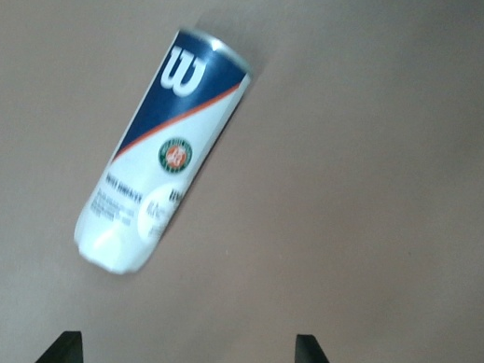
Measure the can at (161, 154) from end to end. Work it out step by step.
Real size ≈ 21.1 cm
Edge pixels: (101, 266), (222, 42)
Size in the image = sqrt((222 - 101)^2 + (266 - 42)^2) = 255 px
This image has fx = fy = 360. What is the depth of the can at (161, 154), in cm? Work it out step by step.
Distance = focal length * real size / size in the image = 360 * 21.1 / 255 = 29.8 cm
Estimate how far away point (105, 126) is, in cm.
35.5
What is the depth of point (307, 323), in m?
0.42
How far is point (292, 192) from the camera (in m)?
0.38
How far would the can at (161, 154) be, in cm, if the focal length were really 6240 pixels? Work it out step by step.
Distance = focal length * real size / size in the image = 6240 * 21.1 / 255 = 516.3 cm
